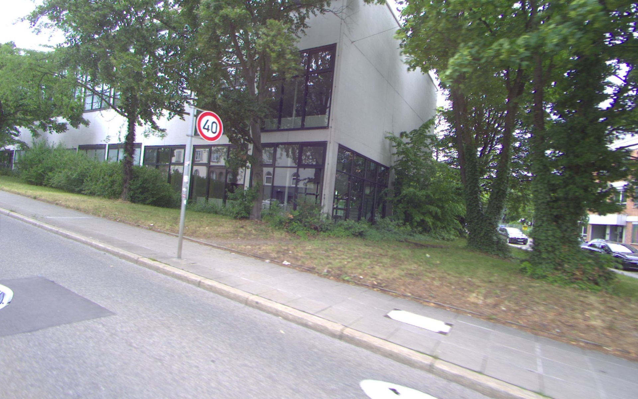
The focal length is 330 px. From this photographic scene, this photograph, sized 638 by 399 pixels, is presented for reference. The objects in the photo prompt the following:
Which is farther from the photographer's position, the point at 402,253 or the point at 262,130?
the point at 262,130

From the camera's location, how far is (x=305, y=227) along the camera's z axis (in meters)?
11.2

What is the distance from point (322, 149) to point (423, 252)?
7.38 meters

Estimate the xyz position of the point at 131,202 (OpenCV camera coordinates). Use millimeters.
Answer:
(-9007, -266, 15645)

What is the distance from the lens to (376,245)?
1054 centimetres

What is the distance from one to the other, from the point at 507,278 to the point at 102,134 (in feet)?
88.6

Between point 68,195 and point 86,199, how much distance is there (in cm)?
210

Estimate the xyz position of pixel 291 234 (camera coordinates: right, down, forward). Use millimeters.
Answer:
(-907, 797, 10479)

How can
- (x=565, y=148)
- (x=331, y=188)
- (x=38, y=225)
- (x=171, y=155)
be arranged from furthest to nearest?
(x=171, y=155), (x=331, y=188), (x=38, y=225), (x=565, y=148)

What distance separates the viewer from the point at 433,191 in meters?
18.1

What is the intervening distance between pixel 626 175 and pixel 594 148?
875 mm

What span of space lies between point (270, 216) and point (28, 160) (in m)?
18.6

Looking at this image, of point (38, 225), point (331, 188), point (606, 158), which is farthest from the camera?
point (331, 188)

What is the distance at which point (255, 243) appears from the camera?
29.0 ft

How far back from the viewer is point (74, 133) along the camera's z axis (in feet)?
86.3

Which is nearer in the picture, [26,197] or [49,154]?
[26,197]

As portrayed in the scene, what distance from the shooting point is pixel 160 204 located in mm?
16857

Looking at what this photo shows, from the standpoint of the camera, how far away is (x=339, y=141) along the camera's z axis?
46.0 feet

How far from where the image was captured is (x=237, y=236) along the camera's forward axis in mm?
9448

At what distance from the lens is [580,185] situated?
23.0 ft

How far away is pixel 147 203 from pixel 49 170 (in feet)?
35.7

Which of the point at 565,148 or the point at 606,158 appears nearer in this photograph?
the point at 606,158

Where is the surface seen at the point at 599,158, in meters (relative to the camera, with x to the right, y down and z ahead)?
(5.78, -0.98, 6.78)
